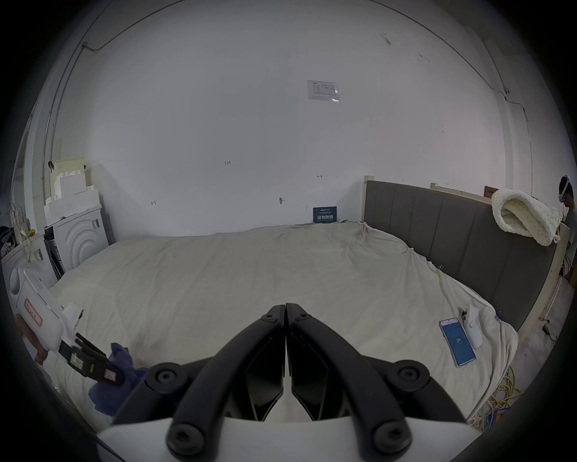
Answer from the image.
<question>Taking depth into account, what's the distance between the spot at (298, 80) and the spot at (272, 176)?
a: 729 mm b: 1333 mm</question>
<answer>a</answer>
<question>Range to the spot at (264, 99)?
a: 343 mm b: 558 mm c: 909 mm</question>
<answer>c</answer>
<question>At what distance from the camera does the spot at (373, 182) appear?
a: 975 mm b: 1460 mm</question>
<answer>a</answer>
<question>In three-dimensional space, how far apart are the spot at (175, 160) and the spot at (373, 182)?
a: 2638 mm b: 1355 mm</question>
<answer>b</answer>
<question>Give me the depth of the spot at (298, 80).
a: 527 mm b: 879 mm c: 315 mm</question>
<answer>b</answer>
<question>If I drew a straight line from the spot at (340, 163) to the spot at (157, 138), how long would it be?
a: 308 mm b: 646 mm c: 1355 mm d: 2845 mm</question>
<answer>c</answer>
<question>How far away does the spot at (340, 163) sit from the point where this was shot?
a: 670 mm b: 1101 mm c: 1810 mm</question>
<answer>b</answer>
